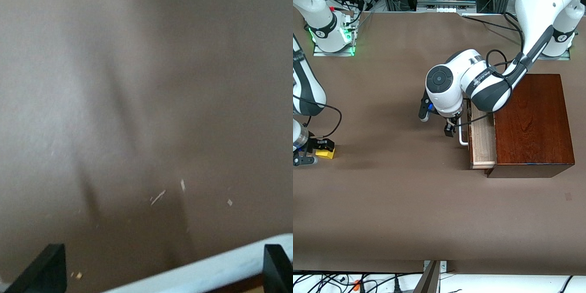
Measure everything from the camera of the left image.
> How far is the white handle near (192, 283) from me, looking through this camera in millimeters?
160 mm from the camera.
> Left of the end effector or right of it, where's the white handle near (192, 283)?
I'm going with right.
> by how far is the white handle near (192, 283) above or below the gripper axis in the wrist cam image
Measure in millimeters.
You need 12 mm down.
